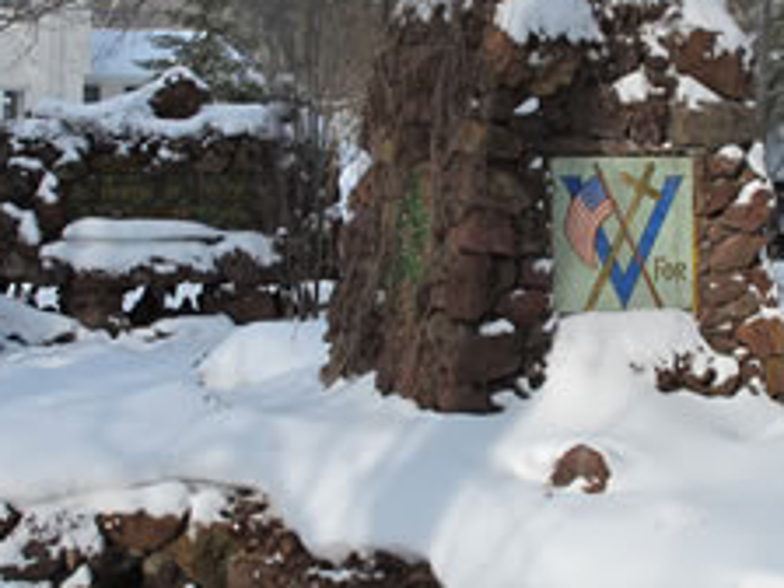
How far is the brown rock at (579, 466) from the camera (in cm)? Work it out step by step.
Opposite edges: (549, 474), (611, 474)
Real size ~ 25.0 cm
Size in the image = 611 - 549 = 62 px
Focal length ~ 1220 px
Depth = focal length * real size / size in the image = 1220 * 25.0 / 62 = 491.9 cm
